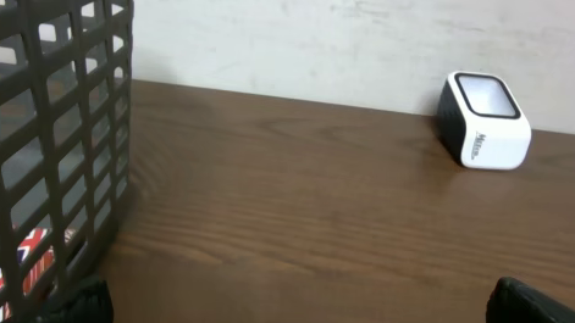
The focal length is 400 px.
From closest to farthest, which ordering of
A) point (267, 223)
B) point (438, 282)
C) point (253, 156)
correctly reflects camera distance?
point (438, 282) < point (267, 223) < point (253, 156)

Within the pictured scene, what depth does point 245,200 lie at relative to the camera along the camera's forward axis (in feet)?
1.286

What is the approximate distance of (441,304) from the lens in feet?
1.016

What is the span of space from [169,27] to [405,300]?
46.4 centimetres

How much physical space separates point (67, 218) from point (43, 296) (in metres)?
0.043

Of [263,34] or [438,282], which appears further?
[263,34]

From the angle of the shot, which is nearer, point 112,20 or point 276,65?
point 112,20

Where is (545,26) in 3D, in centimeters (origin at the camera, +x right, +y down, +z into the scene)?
(35.9, -18.9, 53.7)

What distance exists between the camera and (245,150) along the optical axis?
47.0 cm

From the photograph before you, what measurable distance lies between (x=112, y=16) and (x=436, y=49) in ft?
1.498

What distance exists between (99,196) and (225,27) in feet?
1.169

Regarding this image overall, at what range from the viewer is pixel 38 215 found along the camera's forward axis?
19.5 cm

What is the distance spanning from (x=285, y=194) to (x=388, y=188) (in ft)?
0.391

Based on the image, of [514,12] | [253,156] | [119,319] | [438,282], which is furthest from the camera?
[514,12]

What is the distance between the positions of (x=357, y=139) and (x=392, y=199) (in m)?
0.126

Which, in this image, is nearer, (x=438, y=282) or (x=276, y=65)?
(x=438, y=282)

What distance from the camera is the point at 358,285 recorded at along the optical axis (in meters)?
0.316

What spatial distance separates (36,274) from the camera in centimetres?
20.5

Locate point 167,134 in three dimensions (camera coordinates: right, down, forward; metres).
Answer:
(-0.144, -0.033, 0.483)

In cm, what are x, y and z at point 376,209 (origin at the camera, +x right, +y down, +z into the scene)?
(9.1, 4.9, 40.3)

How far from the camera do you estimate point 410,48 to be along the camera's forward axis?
55.9cm

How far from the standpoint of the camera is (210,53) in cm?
57.5

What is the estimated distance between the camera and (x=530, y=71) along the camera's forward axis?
1.876 feet
